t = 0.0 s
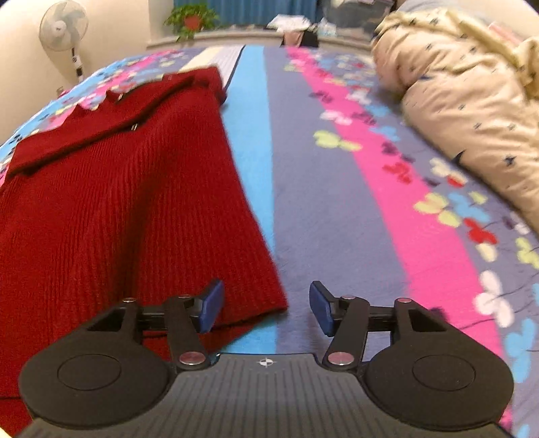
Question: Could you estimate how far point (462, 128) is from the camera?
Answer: 330 mm.

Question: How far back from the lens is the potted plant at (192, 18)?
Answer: 1422 mm.

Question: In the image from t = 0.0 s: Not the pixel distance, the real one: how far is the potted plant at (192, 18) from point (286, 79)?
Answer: 1575 mm.

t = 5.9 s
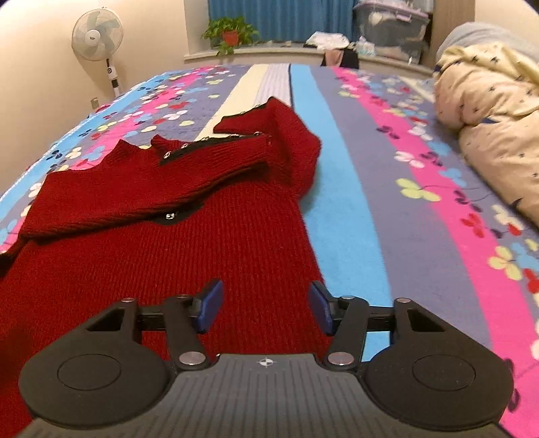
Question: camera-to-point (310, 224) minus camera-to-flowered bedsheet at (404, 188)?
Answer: -62 mm.

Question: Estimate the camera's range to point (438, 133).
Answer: 558 mm.

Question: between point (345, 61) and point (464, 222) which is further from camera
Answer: Point (345, 61).

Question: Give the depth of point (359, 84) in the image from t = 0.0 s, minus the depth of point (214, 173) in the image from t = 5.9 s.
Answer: 373 mm.

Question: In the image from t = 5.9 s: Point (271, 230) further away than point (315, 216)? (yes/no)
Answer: No.

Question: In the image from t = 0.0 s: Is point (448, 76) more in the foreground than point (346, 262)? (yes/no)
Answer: No.

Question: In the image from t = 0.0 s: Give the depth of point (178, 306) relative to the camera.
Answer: 87 mm.

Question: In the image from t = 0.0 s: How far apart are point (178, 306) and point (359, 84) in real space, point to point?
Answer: 824 mm.

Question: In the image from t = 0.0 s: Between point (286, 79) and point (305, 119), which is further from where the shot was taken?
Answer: Point (286, 79).

